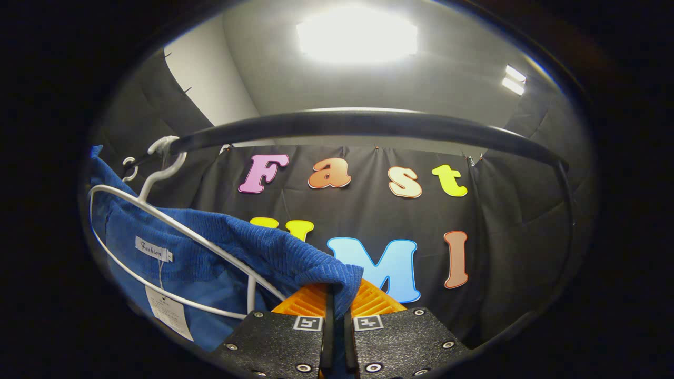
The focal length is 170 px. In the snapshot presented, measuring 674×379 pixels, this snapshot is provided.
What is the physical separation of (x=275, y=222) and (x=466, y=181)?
3.512 ft

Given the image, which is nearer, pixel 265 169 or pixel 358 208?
pixel 358 208

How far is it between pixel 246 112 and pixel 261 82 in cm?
48.2

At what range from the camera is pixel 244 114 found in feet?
5.46

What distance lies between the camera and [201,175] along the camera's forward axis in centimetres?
84.6

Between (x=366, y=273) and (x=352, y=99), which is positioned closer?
(x=366, y=273)

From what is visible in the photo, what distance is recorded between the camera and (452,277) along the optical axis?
1.541 ft

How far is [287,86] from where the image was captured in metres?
1.57

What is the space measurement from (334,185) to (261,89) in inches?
74.66

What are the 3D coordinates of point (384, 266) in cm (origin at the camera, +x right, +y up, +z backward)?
(16.3, -29.4, -53.2)

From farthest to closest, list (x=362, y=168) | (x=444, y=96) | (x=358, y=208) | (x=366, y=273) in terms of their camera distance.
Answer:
(x=444, y=96) > (x=362, y=168) > (x=358, y=208) > (x=366, y=273)

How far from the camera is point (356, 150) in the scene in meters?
1.02

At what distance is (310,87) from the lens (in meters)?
1.59

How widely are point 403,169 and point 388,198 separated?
25.7 centimetres

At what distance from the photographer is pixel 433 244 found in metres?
0.57

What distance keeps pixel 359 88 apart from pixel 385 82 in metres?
0.31

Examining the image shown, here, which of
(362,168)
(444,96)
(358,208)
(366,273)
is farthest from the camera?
(444,96)

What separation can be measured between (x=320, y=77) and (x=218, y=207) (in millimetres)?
1757

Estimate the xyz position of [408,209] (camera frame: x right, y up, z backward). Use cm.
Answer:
(31.3, -7.9, -70.0)

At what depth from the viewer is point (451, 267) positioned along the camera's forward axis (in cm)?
49.3

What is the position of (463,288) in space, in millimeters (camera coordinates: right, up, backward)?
(524, -452, -444)

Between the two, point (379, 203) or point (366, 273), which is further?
point (379, 203)

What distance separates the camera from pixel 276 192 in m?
0.82
